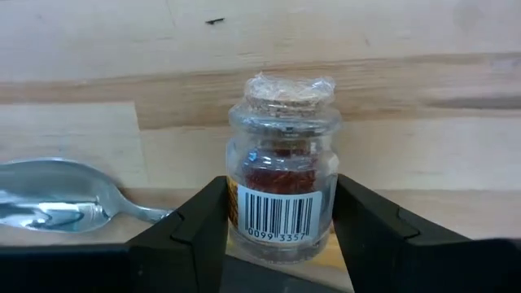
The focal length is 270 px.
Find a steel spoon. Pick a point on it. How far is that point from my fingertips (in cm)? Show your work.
Where the fingertips would meet: at (284, 190), depth: about 10.9 cm
Steel spoon: at (57, 204), depth: about 13.4 cm
Ahead = object depth - fingertip depth = 13.4 - 10.9 = 2.5 cm
Right of the fingertips: about -11.3 cm
Down from the fingertips: about 1.2 cm
Straight-line distance = sqrt(ahead^2 + right^2 + down^2) = sqrt(2.5^2 + (-11.3)^2 + 1.2^2) = 11.6 cm
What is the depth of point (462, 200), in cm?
11.9
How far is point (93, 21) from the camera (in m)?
0.107
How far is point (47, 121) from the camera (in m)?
0.123
